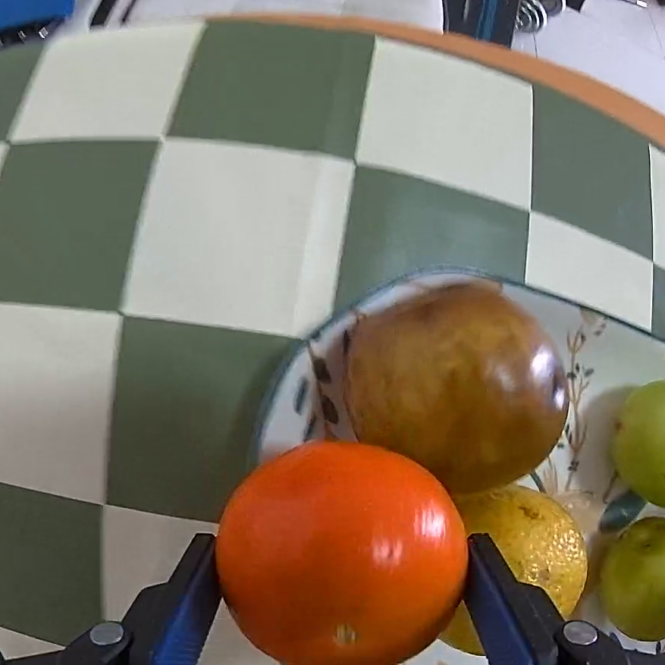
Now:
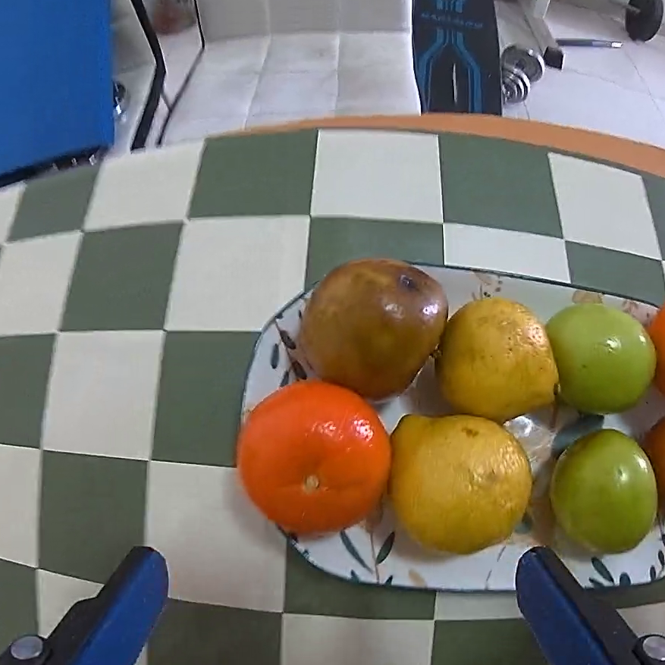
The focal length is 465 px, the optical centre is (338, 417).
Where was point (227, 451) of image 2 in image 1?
[211, 503]
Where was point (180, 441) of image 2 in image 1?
[144, 483]
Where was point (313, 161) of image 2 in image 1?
[364, 81]
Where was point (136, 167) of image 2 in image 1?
[97, 51]
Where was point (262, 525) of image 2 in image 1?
hidden
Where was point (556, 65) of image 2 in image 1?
[576, 7]
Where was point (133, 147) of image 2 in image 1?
[93, 23]
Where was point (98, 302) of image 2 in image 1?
[26, 257]
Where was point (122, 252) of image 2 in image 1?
[62, 180]
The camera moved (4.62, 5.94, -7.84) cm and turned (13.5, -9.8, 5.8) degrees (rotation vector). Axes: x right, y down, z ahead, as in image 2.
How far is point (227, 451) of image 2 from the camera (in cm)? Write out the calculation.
Match in image 1: (211, 503)
Lens distortion: small
Corrected for the turn = (211, 503) rotated by (-13.5, 9.8, -5.8) degrees = (303, 628)
Shift in y = 628 - 451 = 177 px
Pixels from centre = 628 - 417 = 211 px
Depth = (focal length * move down - pixels from centre * move ahead) / shift = (465 * 5.94 - 211 * (-7.84)) / 177 = (2762.1 - (-1654.24)) / 177 = 4416.34 / 177 = 25.0 cm
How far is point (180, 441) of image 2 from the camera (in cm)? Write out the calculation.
Match in image 1: (144, 483)
Lens distortion: too large to triangulate
Depth by eye ~ 24.9 cm
